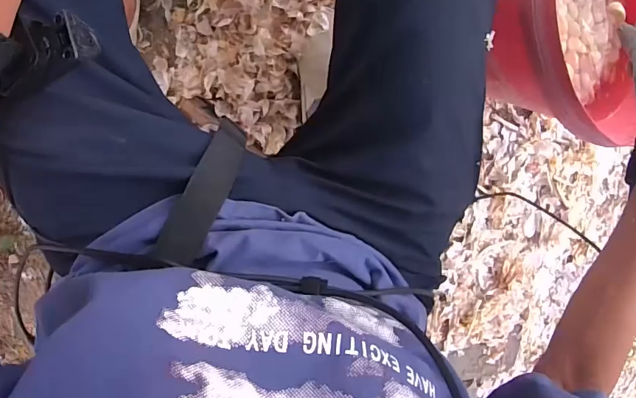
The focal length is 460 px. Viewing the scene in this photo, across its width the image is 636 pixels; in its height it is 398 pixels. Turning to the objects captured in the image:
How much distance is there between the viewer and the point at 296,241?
0.35 metres

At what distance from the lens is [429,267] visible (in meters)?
0.43

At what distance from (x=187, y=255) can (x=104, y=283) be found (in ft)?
0.32

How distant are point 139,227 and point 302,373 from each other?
189mm

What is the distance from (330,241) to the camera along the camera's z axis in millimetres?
360

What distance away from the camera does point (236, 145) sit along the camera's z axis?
394mm

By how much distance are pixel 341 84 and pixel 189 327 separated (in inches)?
9.71

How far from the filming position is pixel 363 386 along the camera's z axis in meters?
0.22

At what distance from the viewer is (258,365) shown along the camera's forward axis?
231mm

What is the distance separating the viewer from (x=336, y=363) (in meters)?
0.23

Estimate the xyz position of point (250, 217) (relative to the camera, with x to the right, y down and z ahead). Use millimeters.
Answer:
(-54, 15, 363)

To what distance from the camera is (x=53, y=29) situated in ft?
0.66

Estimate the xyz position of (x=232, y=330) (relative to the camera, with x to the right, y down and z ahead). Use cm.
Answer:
(-4.4, 7.2, 24.0)

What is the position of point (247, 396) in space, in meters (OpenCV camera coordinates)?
(-0.030, 0.098, 0.209)

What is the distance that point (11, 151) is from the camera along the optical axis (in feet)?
0.89
